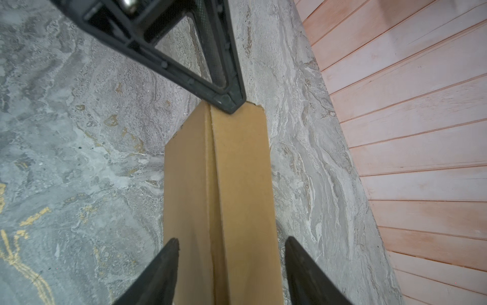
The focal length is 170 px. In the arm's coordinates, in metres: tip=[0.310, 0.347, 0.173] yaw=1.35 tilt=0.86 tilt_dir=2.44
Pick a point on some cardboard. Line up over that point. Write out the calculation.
Cardboard: at (219, 198)
Going straight down, the gripper lands at: (234, 247)
Gap right in the picture ≈ -0.010 m
Gap up in the picture ≈ 0.024 m
Picture right, in the arm's axes = (cos(yaw), sin(yaw)) = (cos(1.35), sin(1.35)) = (0.219, 0.976)
Picture up, in the arm's axes = (-sin(yaw), cos(yaw)) = (-0.976, 0.219)
Move = gap right · picture right + gap up · picture up = -0.010 · (0.219, 0.976) + 0.024 · (-0.976, 0.219) = (-0.026, -0.005) m
New position = tip + move = (0.310, 0.347) + (-0.026, -0.005) = (0.284, 0.342) m
Distance to move = √((-0.026)² + (-0.005)²) = 0.026 m
Already lined up (within 0.02 m)? 0.026 ≥ 0.02, so no
